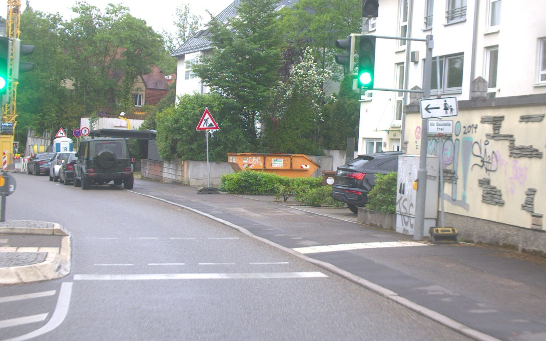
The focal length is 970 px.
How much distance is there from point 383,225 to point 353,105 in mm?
22393

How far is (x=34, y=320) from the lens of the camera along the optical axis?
8.82m

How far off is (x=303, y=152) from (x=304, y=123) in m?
1.29

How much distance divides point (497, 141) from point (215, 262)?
15.6 ft

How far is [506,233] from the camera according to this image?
47.7ft

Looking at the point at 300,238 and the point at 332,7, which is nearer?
the point at 300,238

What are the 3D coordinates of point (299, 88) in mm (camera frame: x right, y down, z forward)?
(1241, -3425, 42971)

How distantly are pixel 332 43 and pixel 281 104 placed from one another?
7.19m

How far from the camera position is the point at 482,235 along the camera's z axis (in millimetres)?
15480

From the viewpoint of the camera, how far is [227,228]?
19.8 meters

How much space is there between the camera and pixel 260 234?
1840cm

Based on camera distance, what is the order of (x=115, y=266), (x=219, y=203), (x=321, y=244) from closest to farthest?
(x=115, y=266) < (x=321, y=244) < (x=219, y=203)

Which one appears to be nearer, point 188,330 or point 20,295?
point 188,330

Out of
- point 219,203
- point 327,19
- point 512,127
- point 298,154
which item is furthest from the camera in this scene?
point 327,19

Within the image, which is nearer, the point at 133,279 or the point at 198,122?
the point at 133,279

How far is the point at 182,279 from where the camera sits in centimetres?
1207

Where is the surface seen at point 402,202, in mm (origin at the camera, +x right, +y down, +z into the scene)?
(2680, 725, 19894)

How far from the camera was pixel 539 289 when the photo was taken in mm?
10797

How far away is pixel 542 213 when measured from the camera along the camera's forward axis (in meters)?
13.4

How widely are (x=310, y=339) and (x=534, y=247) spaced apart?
254 inches

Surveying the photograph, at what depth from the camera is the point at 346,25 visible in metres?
50.0

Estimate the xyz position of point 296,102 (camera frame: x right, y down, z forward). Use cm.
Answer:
(117, -292, 4424)

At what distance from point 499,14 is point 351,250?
16724 millimetres
